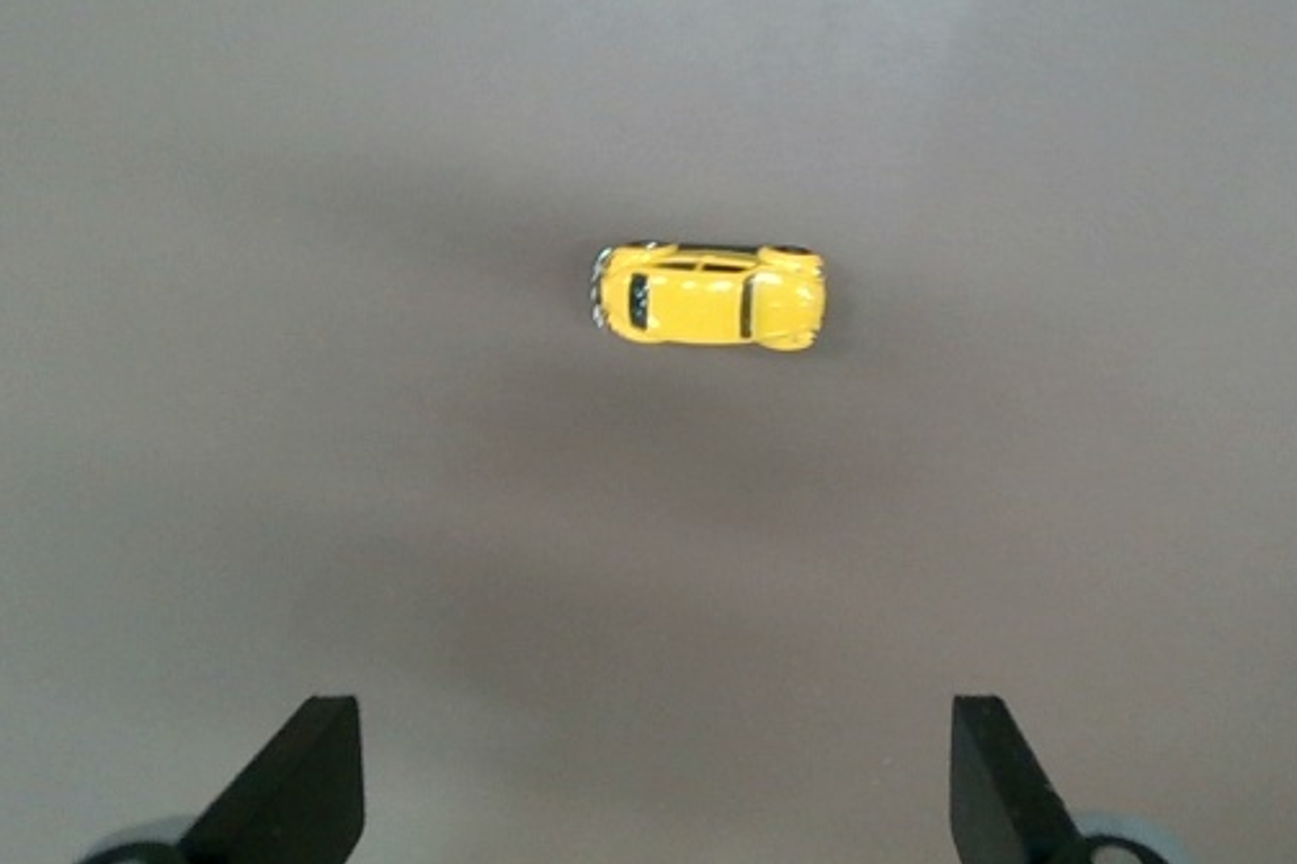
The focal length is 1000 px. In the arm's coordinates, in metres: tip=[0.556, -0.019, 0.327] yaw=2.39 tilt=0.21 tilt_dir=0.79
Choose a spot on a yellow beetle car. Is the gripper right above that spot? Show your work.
Yellow beetle car: at (658, 290)
Going straight down, the gripper lands at: (701, 278)
Gap right in the image ≈ -0.019 m
Gap up in the image ≈ -0.005 m
Image right, in the arm's axes = (cos(yaw), sin(yaw)) = (cos(2.39), sin(2.39)) = (-0.731, 0.683)
Image up, in the arm's axes = (-sin(yaw), cos(yaw)) = (-0.683, -0.731)
Move = gap right × image right + gap up × image up = -0.019 × (-0.731, 0.683) + (-0.005) × (-0.683, -0.731) = (0.017, -0.009) m
Goal = tip + move = (0.556, -0.019) + (0.017, -0.009) = (0.573, -0.028) m
Distance to move = √(0.017² + (-0.009)²) = 0.019 m
Lined up (within 0.02 m)? 0.019 < 0.02, so yes
